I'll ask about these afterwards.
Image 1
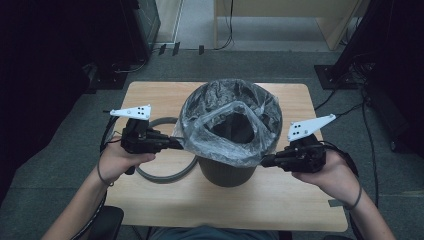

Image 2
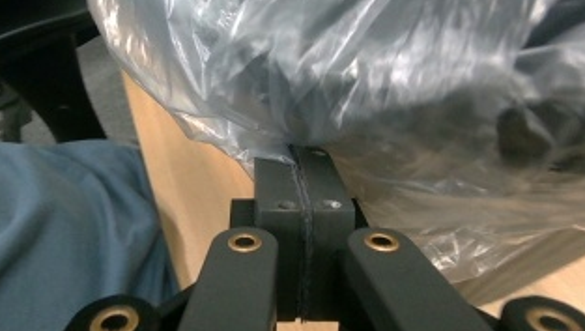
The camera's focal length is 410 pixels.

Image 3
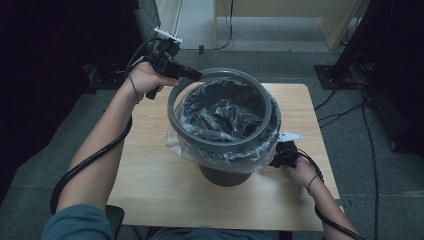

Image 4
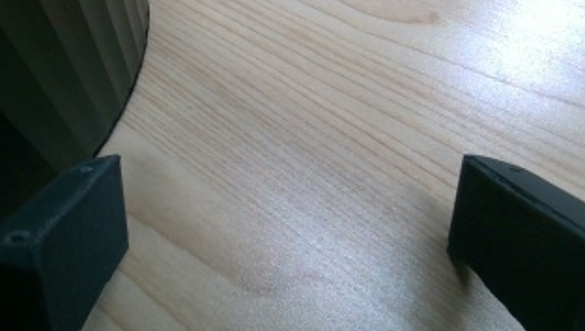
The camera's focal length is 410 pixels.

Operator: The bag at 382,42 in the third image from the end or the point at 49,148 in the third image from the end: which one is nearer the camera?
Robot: the bag at 382,42 in the third image from the end
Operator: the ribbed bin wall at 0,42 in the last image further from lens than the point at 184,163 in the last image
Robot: no
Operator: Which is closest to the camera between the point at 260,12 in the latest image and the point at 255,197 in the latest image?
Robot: the point at 255,197 in the latest image
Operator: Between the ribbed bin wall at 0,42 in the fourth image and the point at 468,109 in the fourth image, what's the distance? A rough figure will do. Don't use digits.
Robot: one hundred eighteen millimetres
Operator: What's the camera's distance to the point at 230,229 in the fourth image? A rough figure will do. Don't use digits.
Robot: one hundred three millimetres
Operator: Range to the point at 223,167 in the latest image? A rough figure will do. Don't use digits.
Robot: one hundred ten millimetres
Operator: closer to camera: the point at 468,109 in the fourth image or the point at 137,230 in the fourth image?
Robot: the point at 137,230 in the fourth image
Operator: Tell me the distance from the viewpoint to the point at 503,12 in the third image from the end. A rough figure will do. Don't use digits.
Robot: eighty-five millimetres
